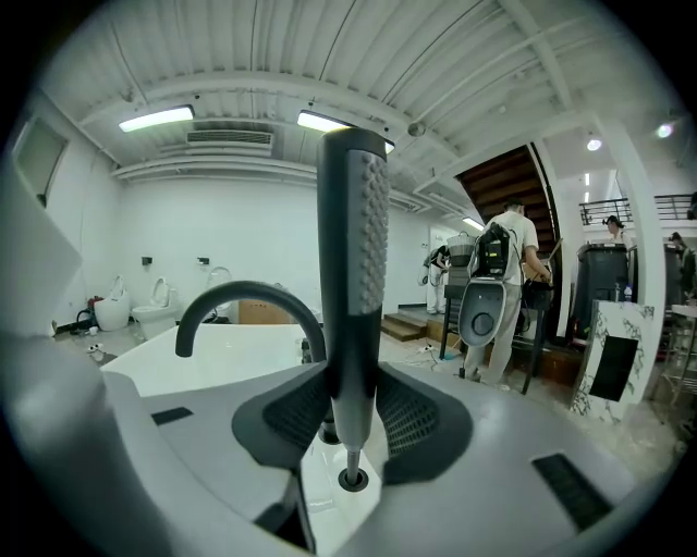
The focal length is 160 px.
Of the spot at pixel (257, 231) and the spot at pixel (388, 323), the lower depth value goes to the spot at pixel (257, 231).
The range from the camera to the spot at pixel (243, 263) is 2.74m.
For the spot at pixel (394, 185) versus the spot at pixel (418, 304), the deeper object is the spot at pixel (418, 304).
